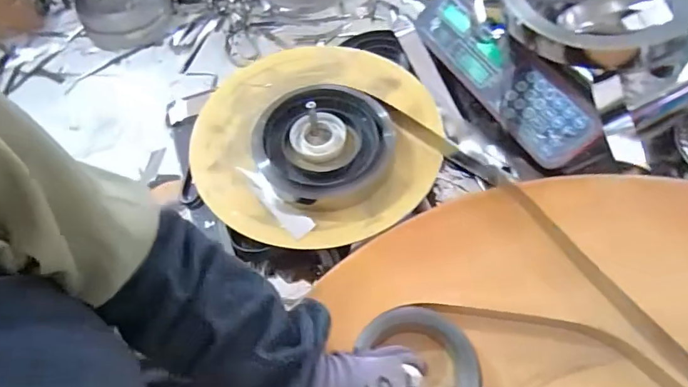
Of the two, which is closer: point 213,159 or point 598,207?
point 598,207

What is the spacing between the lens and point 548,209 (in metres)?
0.559

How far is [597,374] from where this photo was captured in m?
0.441

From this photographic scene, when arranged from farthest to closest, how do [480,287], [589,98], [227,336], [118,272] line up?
[589,98] → [480,287] → [227,336] → [118,272]

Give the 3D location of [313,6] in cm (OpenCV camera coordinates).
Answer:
(-12.7, -75.5, 184.6)

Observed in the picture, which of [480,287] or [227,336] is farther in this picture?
[480,287]

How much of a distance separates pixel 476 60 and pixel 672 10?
0.759ft

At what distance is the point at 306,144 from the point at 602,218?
14.39 inches

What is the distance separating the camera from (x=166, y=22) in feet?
5.919

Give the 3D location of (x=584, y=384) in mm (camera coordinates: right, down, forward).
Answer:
(222, 177, 439)

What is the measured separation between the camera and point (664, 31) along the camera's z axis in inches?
20.74

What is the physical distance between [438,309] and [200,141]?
37.6 cm

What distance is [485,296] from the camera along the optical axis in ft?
1.643

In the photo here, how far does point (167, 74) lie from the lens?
5.758ft

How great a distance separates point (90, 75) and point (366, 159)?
1640 millimetres

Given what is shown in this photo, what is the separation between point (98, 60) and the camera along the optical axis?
1779 mm

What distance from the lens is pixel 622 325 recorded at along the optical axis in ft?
1.526

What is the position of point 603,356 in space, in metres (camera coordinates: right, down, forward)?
(0.245, 0.154, 0.448)

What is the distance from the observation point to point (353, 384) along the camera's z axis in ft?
1.200

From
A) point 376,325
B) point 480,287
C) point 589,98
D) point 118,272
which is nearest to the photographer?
point 118,272

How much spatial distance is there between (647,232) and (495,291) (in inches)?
7.68

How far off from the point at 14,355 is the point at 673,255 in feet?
1.989
